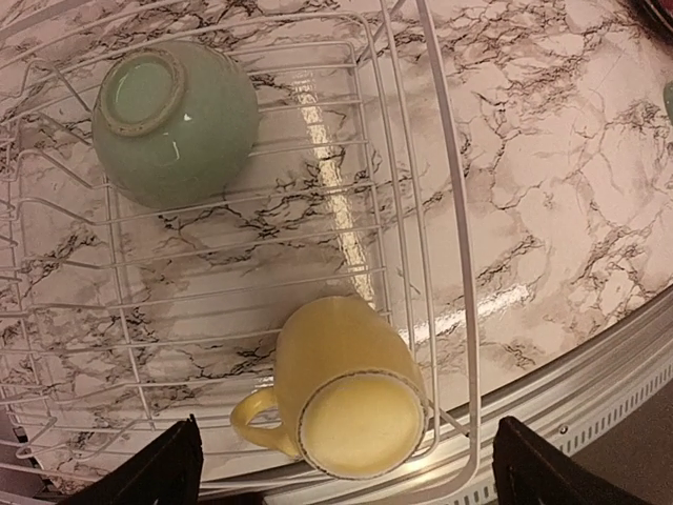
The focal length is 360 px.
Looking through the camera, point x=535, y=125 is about 0.27 meters away.
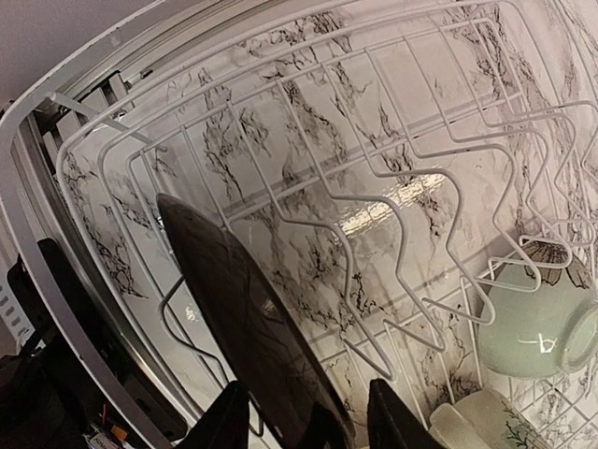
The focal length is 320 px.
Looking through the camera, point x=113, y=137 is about 0.19 meters away.
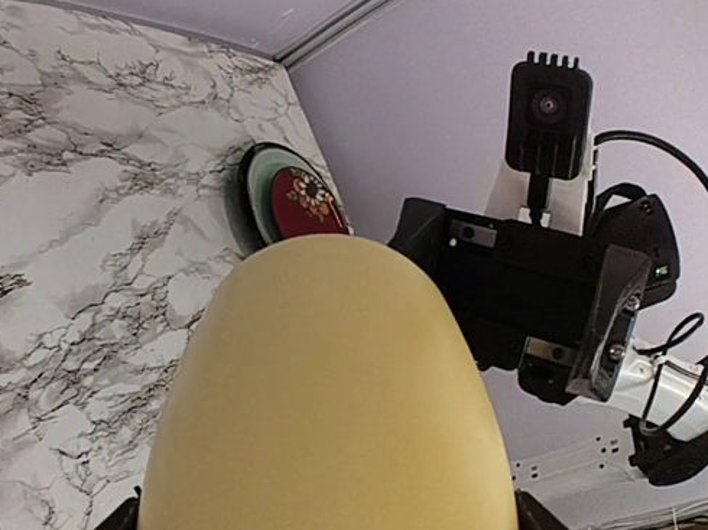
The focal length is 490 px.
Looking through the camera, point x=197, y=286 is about 0.48 meters away.
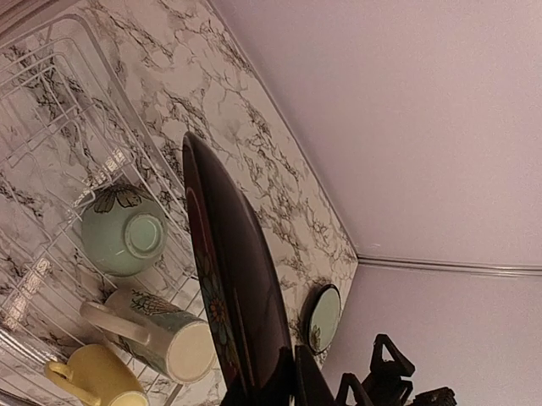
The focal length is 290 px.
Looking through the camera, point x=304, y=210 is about 0.74 meters away.
